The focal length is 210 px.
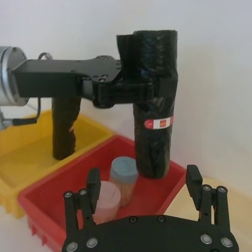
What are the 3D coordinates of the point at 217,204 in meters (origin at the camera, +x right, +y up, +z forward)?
(0.062, -0.053, 0.136)

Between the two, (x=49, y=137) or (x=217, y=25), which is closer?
(x=217, y=25)

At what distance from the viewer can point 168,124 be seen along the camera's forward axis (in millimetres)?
228

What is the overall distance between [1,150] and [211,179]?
0.434 metres

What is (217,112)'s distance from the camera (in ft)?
1.167

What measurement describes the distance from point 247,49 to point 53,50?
0.448 meters

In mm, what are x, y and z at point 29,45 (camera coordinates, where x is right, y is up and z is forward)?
(-276, 231, 598)

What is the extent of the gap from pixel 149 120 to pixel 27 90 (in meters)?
0.125

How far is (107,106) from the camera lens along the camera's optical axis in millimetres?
194

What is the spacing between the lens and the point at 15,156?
0.449 metres

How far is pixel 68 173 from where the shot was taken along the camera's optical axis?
0.357 metres

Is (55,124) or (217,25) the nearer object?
(217,25)

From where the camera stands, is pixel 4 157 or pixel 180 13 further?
pixel 4 157

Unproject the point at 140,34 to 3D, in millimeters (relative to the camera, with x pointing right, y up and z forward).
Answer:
(12, 82, 183)

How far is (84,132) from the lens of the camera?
513 millimetres

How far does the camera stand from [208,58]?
33.6 centimetres

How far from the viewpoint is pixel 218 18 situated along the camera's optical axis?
12.13 inches

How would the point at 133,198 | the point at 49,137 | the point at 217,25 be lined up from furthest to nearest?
the point at 49,137 > the point at 133,198 > the point at 217,25

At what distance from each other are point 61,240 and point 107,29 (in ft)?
1.248

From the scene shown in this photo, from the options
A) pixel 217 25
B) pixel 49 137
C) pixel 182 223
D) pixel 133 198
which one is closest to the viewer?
pixel 182 223

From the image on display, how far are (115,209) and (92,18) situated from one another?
376 mm

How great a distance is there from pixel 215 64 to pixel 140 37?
202 millimetres

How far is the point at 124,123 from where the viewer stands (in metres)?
0.474
